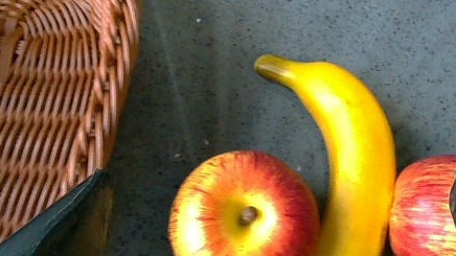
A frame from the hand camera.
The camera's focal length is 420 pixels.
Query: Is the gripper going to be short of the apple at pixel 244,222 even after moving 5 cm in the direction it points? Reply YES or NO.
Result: YES.
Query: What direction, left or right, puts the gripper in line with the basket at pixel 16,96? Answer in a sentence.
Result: To bring the tool in line with the basket at pixel 16,96, nudge it left.
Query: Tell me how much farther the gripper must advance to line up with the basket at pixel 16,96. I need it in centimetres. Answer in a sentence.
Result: Counting only the direction the gripper points, the basket at pixel 16,96 is ahead of the jaw tips by 14.8 cm.
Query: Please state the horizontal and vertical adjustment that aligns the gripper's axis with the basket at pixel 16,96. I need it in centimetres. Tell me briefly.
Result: Shift 14.9 cm to the left and 6.0 cm down.
